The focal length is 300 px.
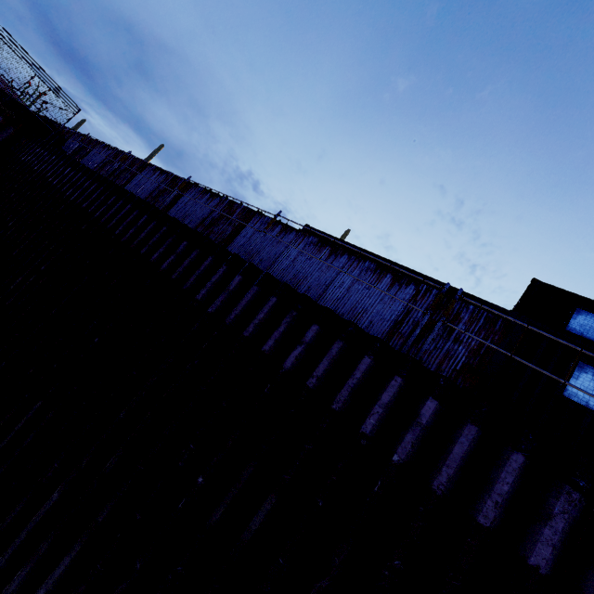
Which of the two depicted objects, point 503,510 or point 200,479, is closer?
point 503,510

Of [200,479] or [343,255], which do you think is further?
[343,255]

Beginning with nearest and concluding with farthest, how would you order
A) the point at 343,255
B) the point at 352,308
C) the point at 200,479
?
the point at 200,479 → the point at 352,308 → the point at 343,255

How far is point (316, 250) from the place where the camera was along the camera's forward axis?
8.80m

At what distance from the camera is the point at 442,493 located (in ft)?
11.3

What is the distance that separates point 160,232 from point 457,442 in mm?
7454

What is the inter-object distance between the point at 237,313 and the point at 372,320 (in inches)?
135

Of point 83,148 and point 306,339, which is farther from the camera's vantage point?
point 83,148

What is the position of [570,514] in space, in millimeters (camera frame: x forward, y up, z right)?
(3049, -2234, 2806)

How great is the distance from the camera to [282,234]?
9.52m

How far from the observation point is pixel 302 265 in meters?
8.67

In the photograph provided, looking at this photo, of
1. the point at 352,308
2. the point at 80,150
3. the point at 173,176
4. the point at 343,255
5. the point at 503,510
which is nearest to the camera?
the point at 503,510

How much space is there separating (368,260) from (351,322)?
374 centimetres

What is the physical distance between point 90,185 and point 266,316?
899 cm

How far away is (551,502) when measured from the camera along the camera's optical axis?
3139 mm

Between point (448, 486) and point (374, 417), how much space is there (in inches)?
42.7

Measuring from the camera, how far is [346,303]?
766 centimetres

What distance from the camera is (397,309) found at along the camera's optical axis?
7.17 meters

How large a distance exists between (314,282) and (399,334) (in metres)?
2.69

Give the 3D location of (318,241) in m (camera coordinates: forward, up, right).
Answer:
(8.89, 1.65, 0.65)

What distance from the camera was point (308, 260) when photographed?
343 inches

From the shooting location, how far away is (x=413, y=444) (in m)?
3.75

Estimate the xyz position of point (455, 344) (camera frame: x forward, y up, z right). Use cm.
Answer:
(641, -103, 342)
